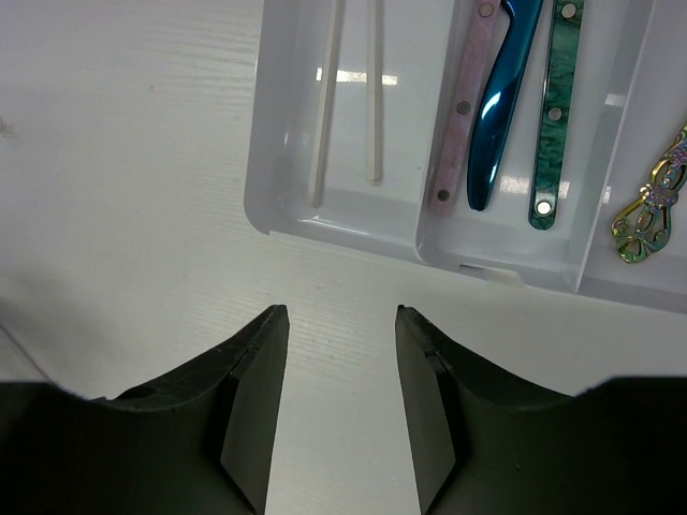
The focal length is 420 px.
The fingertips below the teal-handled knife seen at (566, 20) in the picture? Yes.
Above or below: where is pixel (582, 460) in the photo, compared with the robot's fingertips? Below.
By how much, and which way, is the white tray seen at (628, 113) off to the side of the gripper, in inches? Right by 5.4 in.
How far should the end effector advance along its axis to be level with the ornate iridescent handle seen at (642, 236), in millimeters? 62 mm.
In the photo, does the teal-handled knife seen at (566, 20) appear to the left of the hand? No.
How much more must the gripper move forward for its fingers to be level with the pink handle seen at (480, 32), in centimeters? 13.7 cm.
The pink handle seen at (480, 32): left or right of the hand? Right.
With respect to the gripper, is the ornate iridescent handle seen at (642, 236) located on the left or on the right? Right.
